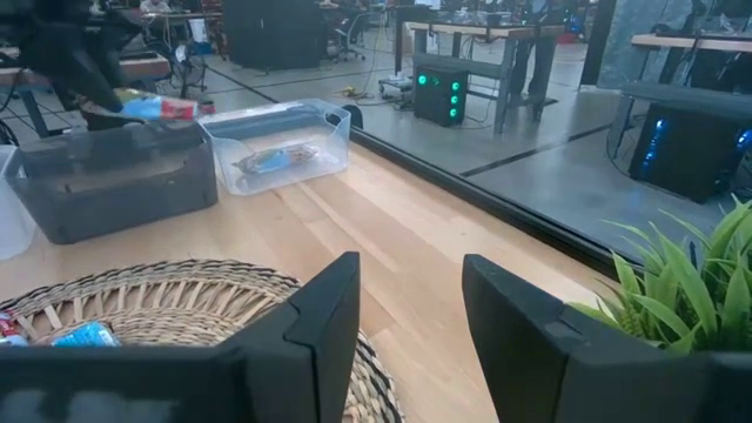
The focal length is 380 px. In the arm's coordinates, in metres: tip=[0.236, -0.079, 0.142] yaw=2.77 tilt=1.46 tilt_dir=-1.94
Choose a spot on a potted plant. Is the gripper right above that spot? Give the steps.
Potted plant: pixel (680, 293)
Where the gripper would land: below the picture
Gap right in the picture ≈ 0.101 m
Gap up in the picture ≈ 0.019 m
Picture right, in the arm's axes = (cos(yaw), sin(yaw)) = (cos(2.77), sin(2.77)) = (-0.932, 0.363)
Picture up, in the arm's axes = (-sin(yaw), cos(yaw)) = (-0.363, -0.932)
Move = gap right × picture right + gap up × picture up = 0.101 × (-0.932, 0.363) + 0.019 × (-0.363, -0.932) = (-0.101, 0.019) m
Target = tip + move = (0.236, -0.079) + (-0.101, 0.019) = (0.135, -0.060) m
Distance to move = √((-0.101)² + 0.019²) = 0.103 m
Lined up (within 0.02 m)? 0.103 ≥ 0.02, so no
